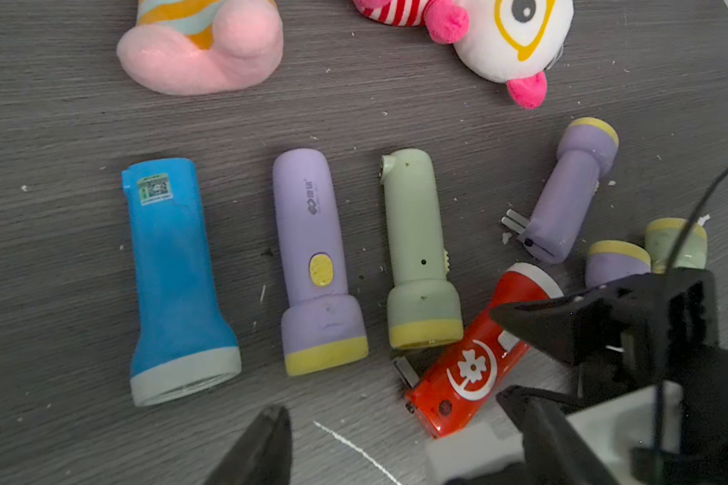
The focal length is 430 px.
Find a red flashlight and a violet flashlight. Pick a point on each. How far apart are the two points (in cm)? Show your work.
Red flashlight: at (460, 379), depth ~ 24.6 cm
Violet flashlight: at (322, 319), depth ~ 22.2 cm
Offset in the image plane ~ 8.4 cm
Depth offset = 24.6 - 22.2 = 2.4 cm
Total distance = sqrt(offset in the image plane**2 + depth offset**2) = sqrt(8.4**2 + 2.4**2) = 8.7 cm
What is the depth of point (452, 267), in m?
0.310
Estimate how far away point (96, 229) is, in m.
0.238
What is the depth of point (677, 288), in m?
0.173
